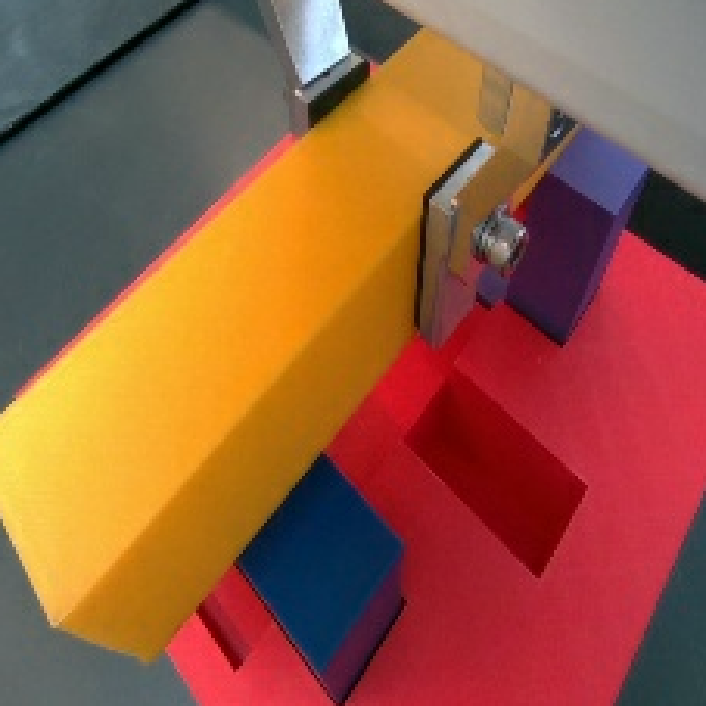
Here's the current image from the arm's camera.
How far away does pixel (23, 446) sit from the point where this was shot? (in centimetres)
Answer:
From where the picture was taken, pixel (23, 446) is about 9.0 centimetres away.
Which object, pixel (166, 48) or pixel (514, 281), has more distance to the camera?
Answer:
Between pixel (166, 48) and pixel (514, 281), the object deeper in the scene is pixel (166, 48).
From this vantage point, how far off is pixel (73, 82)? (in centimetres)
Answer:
From where the picture was taken, pixel (73, 82) is about 38.9 centimetres away.
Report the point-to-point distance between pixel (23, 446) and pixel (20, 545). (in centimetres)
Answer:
The Euclidean distance from pixel (23, 446) to pixel (20, 545) measures 1.5 centimetres.
